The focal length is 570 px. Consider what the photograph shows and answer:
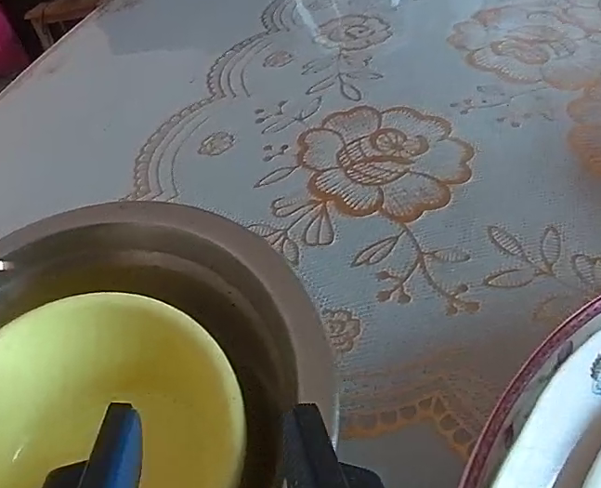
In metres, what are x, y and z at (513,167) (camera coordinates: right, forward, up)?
(0.104, 0.264, 0.037)

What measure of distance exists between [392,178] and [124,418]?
7.72 inches

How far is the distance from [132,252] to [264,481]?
99 millimetres

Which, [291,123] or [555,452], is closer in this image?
[555,452]

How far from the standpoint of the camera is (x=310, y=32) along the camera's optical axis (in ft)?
1.290

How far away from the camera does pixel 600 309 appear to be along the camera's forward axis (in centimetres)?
17.0

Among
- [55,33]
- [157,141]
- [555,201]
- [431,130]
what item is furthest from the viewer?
[55,33]

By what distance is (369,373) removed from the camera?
0.668 ft

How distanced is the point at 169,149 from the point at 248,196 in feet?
0.238

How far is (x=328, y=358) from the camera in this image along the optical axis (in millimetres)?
149

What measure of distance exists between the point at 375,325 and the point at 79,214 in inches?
4.81

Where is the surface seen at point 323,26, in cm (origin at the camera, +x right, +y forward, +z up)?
(2.1, 39.7, 15.8)

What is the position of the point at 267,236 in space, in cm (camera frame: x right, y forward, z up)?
(-1.5, 26.0, 0.3)

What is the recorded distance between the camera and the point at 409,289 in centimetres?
22.7

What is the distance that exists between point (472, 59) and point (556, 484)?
0.274 metres

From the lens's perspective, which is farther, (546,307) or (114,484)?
(546,307)

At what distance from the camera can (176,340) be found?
17.5cm

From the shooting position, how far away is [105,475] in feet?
0.282

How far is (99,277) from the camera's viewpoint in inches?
7.91

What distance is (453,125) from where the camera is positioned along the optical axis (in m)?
0.293

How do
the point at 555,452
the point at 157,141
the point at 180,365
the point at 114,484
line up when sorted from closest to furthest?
the point at 114,484 → the point at 555,452 → the point at 180,365 → the point at 157,141

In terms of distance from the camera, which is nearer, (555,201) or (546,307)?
(546,307)

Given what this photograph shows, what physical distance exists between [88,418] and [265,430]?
0.070 metres
